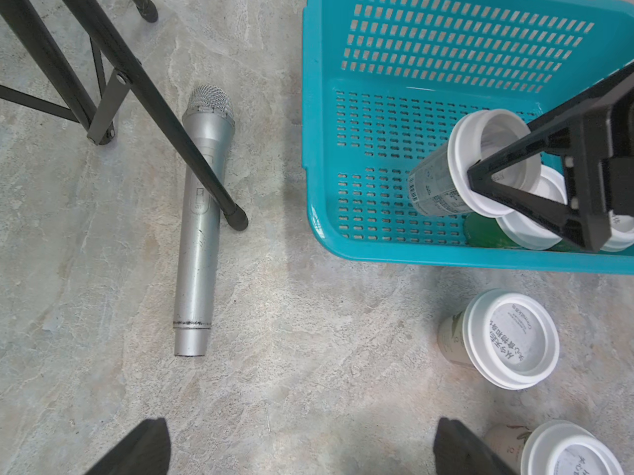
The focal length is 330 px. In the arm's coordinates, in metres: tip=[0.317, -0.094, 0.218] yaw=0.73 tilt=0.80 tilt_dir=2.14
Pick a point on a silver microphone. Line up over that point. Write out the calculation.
Silver microphone: at (209, 120)
Where the gripper would land: (268, 381)
Error right in the picture ≈ -0.062 m
Error up in the picture ≈ 0.210 m
Picture right, in the arm's axes = (cos(yaw), sin(yaw)) = (cos(0.73), sin(0.73)) = (0.745, 0.667)
Picture up, in the arm's axes = (-sin(yaw), cos(yaw)) = (-0.667, 0.745)
Move = error right × picture right + error up × picture up = -0.062 × (0.745, 0.667) + 0.210 × (-0.667, 0.745) = (-0.186, 0.115) m
Goal = tip + move = (0.317, -0.094) + (-0.186, 0.115) = (0.131, 0.021) m
Length of the move = √((-0.186)² + 0.115²) = 0.219 m
Already lined up (within 0.02 m)? 0.219 ≥ 0.02, so no
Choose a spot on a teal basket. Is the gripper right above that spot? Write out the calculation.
Teal basket: at (428, 45)
Where the gripper would land: (268, 381)
Error right in the picture ≈ 0.155 m
Error up in the picture ≈ 0.308 m
Picture right, in the arm's axes = (cos(yaw), sin(yaw)) = (cos(0.73), sin(0.73)) = (0.745, 0.667)
Picture up, in the arm's axes = (-sin(yaw), cos(yaw)) = (-0.667, 0.745)
Move = error right × picture right + error up × picture up = 0.155 × (0.745, 0.667) + 0.308 × (-0.667, 0.745) = (-0.090, 0.333) m
Goal = tip + move = (0.317, -0.094) + (-0.090, 0.333) = (0.227, 0.239) m
Length of the move = √((-0.090)² + 0.333²) = 0.345 m
Lined up (within 0.02 m)? 0.345 ≥ 0.02, so no
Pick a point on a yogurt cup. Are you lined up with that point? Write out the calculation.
Yogurt cup: at (501, 337)
Where the gripper would land: (268, 381)
Error right in the picture ≈ 0.176 m
Error up in the picture ≈ 0.030 m
Picture right, in the arm's axes = (cos(yaw), sin(yaw)) = (cos(0.73), sin(0.73)) = (0.745, 0.667)
Picture up, in the arm's axes = (-sin(yaw), cos(yaw)) = (-0.667, 0.745)
Move = error right × picture right + error up × picture up = 0.176 × (0.745, 0.667) + 0.030 × (-0.667, 0.745) = (0.111, 0.140) m
Goal = tip + move = (0.317, -0.094) + (0.111, 0.140) = (0.428, 0.046) m
Length of the move = √(0.111² + 0.140²) = 0.179 m
Lined up (within 0.02 m)? 0.179 ≥ 0.02, so no
